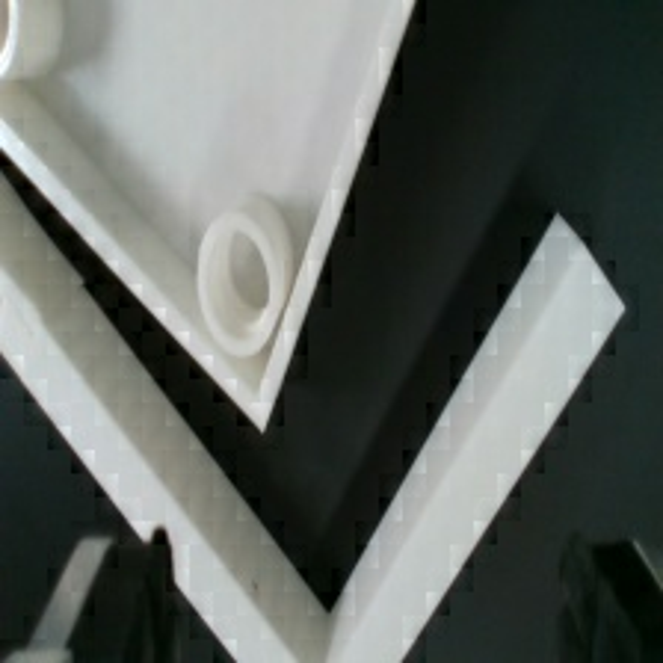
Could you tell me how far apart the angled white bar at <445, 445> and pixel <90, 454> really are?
15.1 cm or so.
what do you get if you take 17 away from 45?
45 minus 17 is 28.
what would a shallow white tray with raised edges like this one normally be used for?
holding small things
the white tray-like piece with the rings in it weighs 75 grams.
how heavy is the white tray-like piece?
75 grams
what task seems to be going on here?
probably assembling or positioning white parts
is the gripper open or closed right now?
it looks open, with its fingers spread wide apart.
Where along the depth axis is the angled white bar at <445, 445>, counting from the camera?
Somewhere near 19.4 cm.
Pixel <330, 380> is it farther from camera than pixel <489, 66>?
Yes
